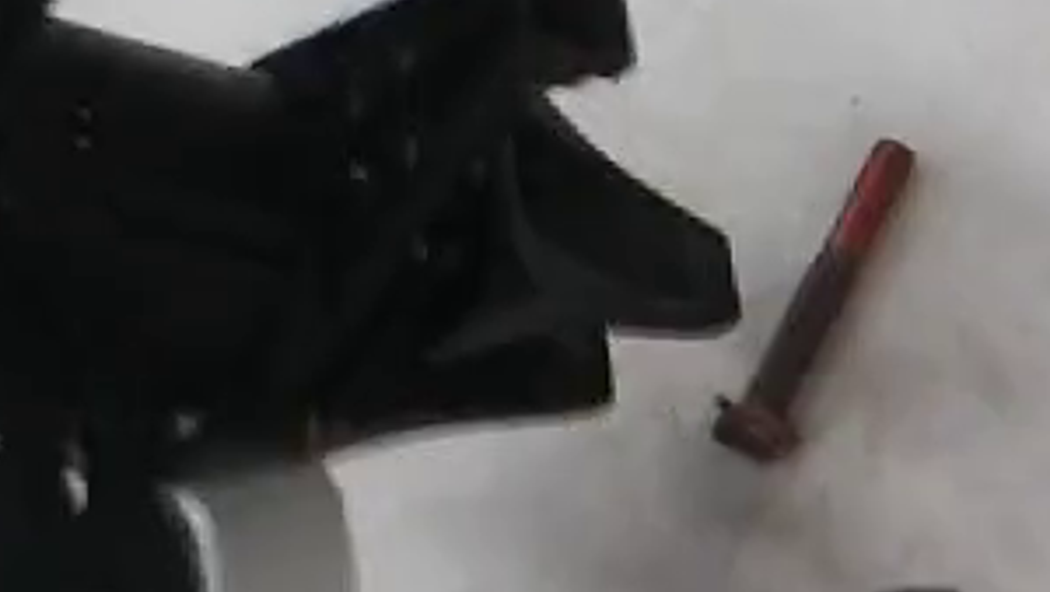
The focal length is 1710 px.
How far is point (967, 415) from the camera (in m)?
0.352
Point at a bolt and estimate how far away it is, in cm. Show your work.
Pixel: (817, 303)
Opposite edges: (746, 453), (879, 141)
Apparent size = √((879 − 746)² + (453 − 141)²) = 339 px
Actual size ≈ 7.2 cm
Depth = focal length × actual size / apparent size = 1710 × 7.2 / 339 = 36.3 cm
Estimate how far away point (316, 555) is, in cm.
23.0
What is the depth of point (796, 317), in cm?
36.2
